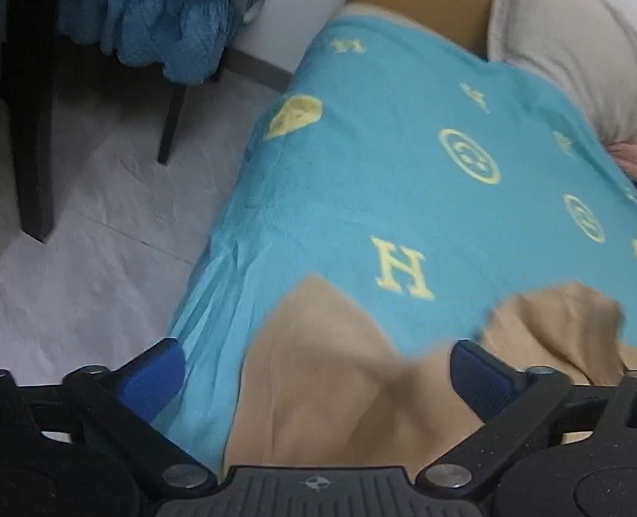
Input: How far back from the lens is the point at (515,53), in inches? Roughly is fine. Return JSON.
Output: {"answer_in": 27}
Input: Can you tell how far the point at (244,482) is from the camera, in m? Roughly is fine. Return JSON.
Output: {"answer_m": 0.06}
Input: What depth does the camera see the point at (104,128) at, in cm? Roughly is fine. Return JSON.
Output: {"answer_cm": 81}
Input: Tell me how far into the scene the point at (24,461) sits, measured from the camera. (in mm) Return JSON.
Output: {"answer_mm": 56}
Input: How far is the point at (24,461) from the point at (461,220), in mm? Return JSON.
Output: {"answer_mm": 376}
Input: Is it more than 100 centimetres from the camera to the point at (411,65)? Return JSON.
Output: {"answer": false}
